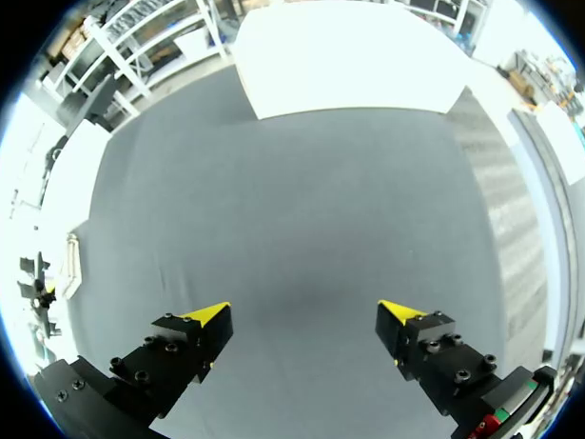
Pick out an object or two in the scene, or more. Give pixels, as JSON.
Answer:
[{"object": "bag", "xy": [73, 265]}]

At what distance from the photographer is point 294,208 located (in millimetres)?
268

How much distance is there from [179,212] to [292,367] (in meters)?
0.287

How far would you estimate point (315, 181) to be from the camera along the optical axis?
0.274 metres

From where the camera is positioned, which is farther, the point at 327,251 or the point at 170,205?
the point at 170,205

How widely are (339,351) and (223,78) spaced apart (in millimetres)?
594

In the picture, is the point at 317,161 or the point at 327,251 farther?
the point at 317,161

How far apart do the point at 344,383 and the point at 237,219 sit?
270mm

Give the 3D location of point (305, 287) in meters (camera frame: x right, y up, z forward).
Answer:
(0.016, -0.083, 0.237)

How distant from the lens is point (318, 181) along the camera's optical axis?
0.897ft

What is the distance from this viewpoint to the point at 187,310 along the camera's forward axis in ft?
0.818

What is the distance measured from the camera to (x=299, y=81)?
247 mm

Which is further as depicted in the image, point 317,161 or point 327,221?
point 317,161

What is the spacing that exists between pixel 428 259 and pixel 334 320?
0.149 m

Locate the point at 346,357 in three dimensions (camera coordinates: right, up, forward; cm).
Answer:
(6.6, -17.3, 20.3)

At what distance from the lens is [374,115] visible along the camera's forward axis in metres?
0.294

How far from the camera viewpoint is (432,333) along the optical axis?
0.193 feet

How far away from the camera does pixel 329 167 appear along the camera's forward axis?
277 millimetres
